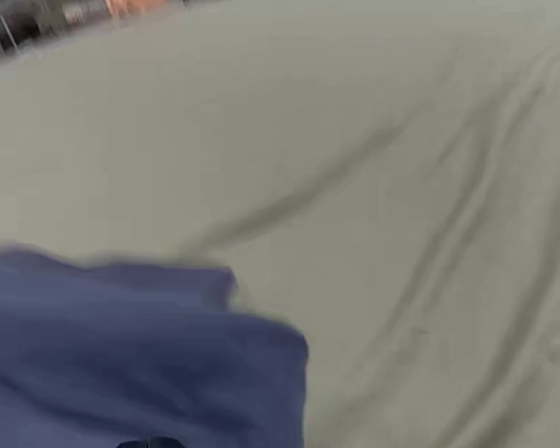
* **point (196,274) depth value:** 8.2in.
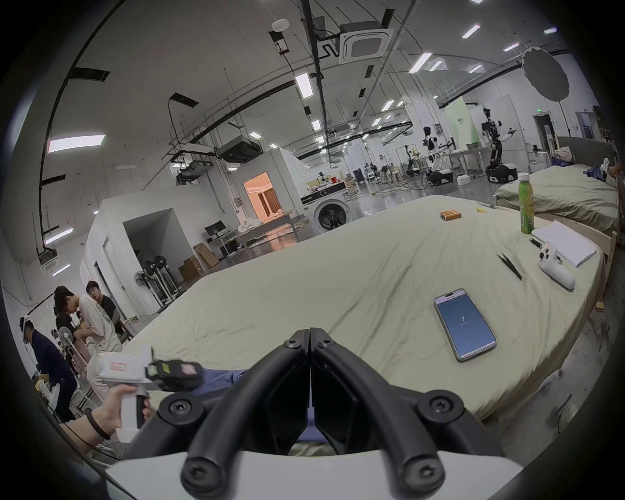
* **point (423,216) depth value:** 31.0in.
